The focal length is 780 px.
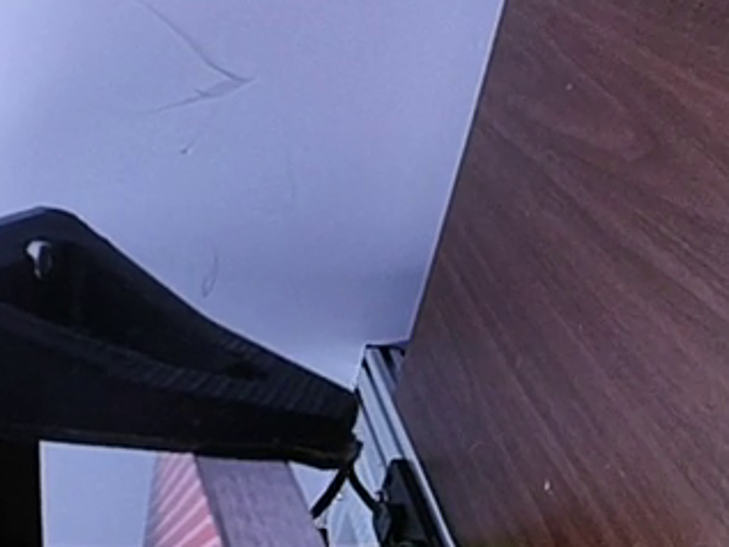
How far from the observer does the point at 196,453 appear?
0.11 metres

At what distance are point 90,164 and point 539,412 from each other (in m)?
0.34

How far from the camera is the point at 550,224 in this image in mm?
393

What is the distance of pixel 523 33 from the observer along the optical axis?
43.4 centimetres

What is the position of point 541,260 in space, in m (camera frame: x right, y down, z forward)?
(0.092, -0.007, 0.402)

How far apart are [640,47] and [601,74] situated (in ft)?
0.10

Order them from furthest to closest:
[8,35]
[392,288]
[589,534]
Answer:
[392,288] → [8,35] → [589,534]

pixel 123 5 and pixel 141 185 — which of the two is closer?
pixel 123 5

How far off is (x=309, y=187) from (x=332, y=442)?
45.0 centimetres

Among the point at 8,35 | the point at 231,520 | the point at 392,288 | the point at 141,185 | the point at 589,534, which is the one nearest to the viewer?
the point at 231,520

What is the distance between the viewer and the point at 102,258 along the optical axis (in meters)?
0.14

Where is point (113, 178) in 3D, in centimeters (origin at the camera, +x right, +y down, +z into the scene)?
(-17.3, -6.8, 52.1)

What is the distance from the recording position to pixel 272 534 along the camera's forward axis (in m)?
0.09

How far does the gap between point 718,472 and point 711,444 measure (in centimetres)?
1.1

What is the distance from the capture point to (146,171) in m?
0.53

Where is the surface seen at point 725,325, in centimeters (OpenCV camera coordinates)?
(13.4, 1.7, 26.8)

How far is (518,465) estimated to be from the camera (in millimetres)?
404

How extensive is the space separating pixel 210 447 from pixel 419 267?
1.662 feet

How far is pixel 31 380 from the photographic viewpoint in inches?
4.01

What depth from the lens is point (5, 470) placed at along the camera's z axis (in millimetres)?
152

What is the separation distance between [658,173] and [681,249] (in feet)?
0.12

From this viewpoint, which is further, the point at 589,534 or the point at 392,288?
the point at 392,288
